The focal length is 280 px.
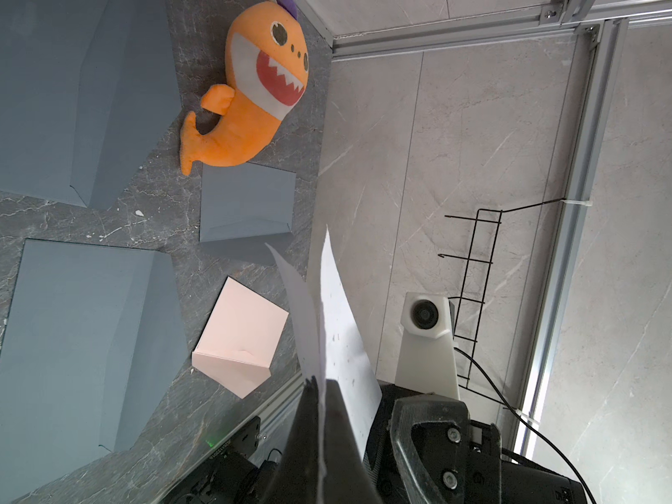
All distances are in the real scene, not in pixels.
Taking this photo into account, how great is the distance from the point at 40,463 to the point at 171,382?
130mm

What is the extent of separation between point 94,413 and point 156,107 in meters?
0.311

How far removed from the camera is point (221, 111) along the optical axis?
1.105 feet

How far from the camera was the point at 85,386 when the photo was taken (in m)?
0.276

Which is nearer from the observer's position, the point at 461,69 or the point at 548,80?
the point at 548,80

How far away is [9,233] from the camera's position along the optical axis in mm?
206

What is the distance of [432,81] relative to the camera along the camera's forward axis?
595 mm

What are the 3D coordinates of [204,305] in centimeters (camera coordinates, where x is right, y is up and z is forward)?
(-19.1, -7.2, 40.0)

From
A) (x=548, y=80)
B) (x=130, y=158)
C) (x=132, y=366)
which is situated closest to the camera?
(x=130, y=158)

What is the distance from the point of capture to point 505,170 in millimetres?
556

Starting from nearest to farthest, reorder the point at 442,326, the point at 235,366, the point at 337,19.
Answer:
the point at 442,326 → the point at 235,366 → the point at 337,19

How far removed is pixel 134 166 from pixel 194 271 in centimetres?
14.4

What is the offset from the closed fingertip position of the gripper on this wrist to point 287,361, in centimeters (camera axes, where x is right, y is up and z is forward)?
(-10.8, -18.6, 55.0)

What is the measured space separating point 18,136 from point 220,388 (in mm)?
397

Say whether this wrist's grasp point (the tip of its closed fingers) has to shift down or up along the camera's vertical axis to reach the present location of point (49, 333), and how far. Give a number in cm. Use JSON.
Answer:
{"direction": "down", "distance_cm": 2.2}

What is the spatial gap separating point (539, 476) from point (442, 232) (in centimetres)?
44.8

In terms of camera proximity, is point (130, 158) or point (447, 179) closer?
point (130, 158)

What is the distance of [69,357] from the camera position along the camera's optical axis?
0.849 feet

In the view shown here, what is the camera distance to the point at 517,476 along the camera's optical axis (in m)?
0.218

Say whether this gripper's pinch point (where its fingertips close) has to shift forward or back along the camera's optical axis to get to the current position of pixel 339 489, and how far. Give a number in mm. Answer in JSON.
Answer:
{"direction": "back", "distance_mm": 38}

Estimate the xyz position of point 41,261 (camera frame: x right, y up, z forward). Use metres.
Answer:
(-0.252, -0.008, 0.226)

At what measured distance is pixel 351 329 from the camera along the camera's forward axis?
0.137 metres

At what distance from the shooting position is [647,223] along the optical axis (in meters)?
0.480

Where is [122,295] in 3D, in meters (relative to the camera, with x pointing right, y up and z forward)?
(-0.231, -0.043, 0.293)

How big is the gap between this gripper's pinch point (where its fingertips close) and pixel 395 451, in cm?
7.2

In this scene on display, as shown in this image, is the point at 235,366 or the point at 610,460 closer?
the point at 235,366

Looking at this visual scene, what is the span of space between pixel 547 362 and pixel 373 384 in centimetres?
51.3
